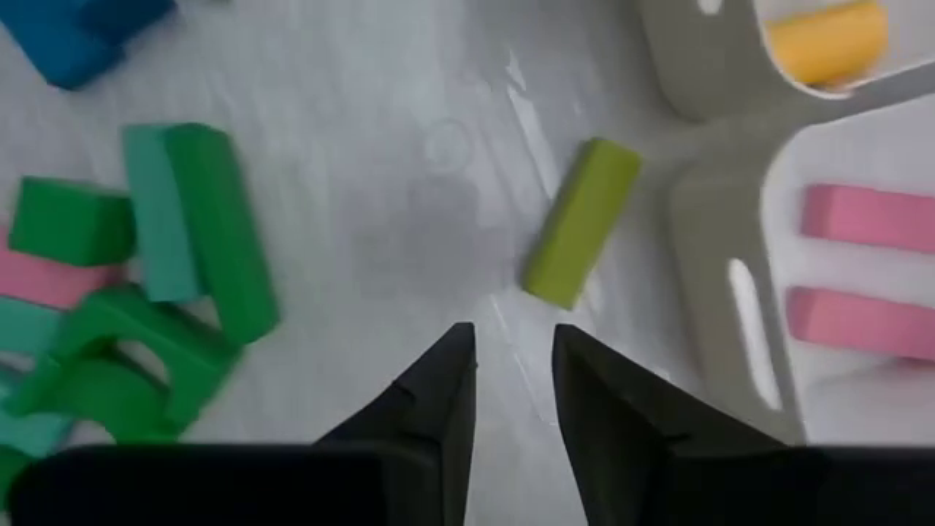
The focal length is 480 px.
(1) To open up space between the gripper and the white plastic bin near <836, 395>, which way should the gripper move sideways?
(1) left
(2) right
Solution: 1
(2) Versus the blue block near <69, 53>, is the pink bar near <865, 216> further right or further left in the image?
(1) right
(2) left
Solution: 1
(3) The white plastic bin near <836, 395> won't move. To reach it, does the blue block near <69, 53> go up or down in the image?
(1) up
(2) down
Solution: 2
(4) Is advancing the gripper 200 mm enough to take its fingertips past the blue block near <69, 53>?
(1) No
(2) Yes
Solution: 2
